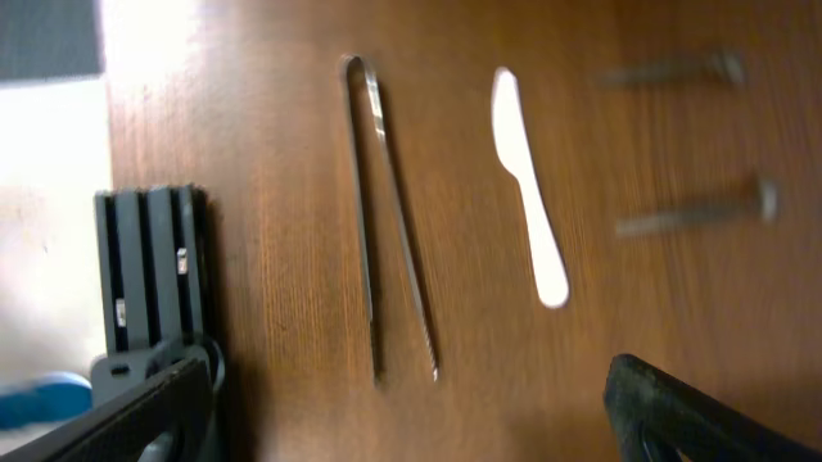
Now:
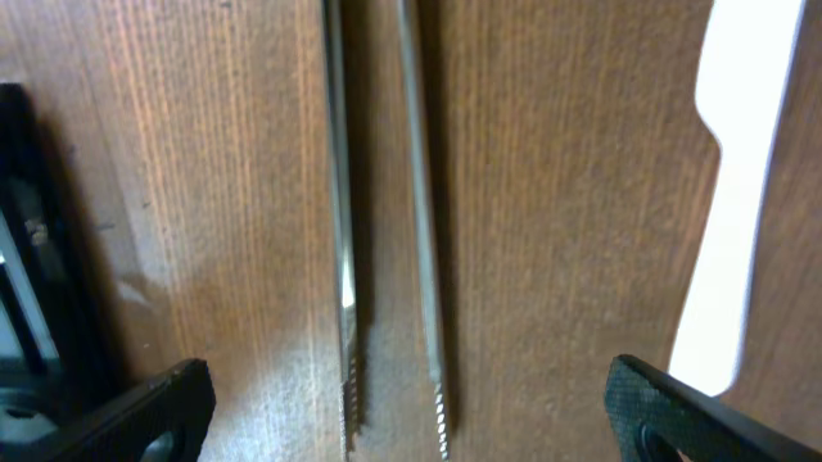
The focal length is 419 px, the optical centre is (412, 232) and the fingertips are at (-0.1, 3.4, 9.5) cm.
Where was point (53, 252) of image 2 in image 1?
[205, 270]
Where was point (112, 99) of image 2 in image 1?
[249, 190]
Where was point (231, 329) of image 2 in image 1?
[298, 312]
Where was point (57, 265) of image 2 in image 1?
[205, 279]
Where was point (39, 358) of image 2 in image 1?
[190, 331]
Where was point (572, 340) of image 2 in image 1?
[487, 288]
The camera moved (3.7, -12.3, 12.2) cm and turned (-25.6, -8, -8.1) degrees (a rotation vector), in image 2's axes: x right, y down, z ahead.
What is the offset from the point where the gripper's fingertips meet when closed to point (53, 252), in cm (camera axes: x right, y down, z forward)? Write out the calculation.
Same point in image 1: (205, 270)
Lens distortion: small
Without the rotation = (205, 270) rotated by (25.6, 8, 8.1) degrees = (272, 53)
Disparity in x = 272 - 53 = 219 px
Pixels from centre = 272 - 412 = -140 px
Depth = (focal length × move right - pixels from centre × move ahead) / disparity = (419 × 3.7 - (-140) × 12.2) / 219 = (1550.3 - (-1708)) / 219 = 3258.3 / 219 = 14.9 cm
Right of the camera ≈ -13.0 cm
Down from the camera ≈ 0.7 cm
Offset = (right, down, depth) - fingertips = (-13.0, 0.7, 14.9) - (-0.1, 3.4, 9.5) = (-12.9, -2.7, 5.4) cm
Between the fingers? no
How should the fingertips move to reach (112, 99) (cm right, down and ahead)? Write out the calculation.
Same point in image 1: (249, 190)
Lens distortion: small
Without the rotation = (249, 190) rotated by (25.6, 8, 8.1) degrees = (315, -38)
Disparity in x = 315 - 112 = 203 px
Pixels from centre = 315 - 412 = -97 px
Depth = (focal length × move right - pixels from centre × move ahead) / disparity = (419 × 3.7 - (-97) × 12.2) / 203 = (1550.3 - (-1183.4)) / 203 = 2733.7 / 203 = 13.5 cm
Right of the camera ≈ -9.9 cm
Down from the camera ≈ -4.3 cm
Offset = (right, down, depth) - fingertips = (-9.9, -4.3, 13.5) - (-0.1, 3.4, 9.5) = (-9.8, -7.7, 4.0) cm
Between the fingers? no
